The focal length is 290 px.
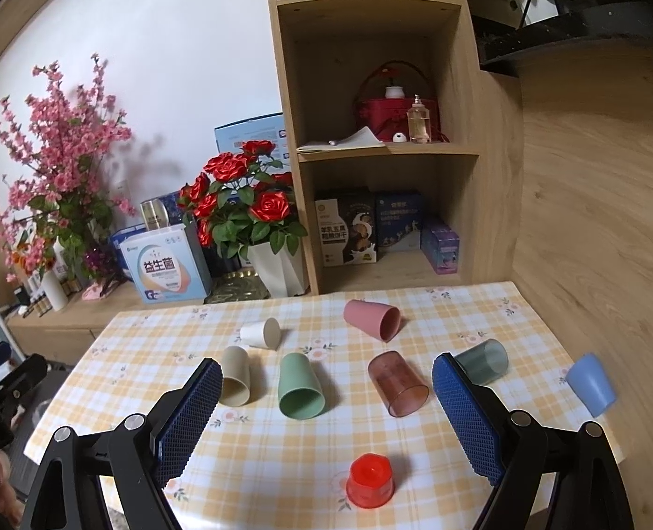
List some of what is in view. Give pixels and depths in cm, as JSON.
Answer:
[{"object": "table", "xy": [246, 466], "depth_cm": 33.6}, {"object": "red cup", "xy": [370, 480], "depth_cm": 25.4}]

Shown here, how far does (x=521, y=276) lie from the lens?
0.629 m

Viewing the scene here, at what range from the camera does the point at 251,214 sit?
1.996ft

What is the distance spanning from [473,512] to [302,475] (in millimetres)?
242

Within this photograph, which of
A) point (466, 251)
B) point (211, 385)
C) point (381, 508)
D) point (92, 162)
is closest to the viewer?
point (211, 385)

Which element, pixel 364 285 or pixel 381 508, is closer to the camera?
pixel 381 508

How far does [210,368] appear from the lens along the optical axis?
0.101 metres

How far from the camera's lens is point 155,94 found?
81.4 cm

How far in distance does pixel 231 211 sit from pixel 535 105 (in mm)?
727

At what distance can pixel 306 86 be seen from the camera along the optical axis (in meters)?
0.794

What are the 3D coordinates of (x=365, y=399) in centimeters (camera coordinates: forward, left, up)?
(43.6, -6.4, -22.0)

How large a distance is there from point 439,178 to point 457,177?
0.504ft

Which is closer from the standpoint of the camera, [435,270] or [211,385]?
[211,385]

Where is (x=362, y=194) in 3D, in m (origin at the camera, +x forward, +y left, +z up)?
(0.861, -0.109, 0.216)

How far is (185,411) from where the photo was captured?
0.260 feet

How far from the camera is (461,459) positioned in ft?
0.999

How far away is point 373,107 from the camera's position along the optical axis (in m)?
0.723

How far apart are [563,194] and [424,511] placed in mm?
602
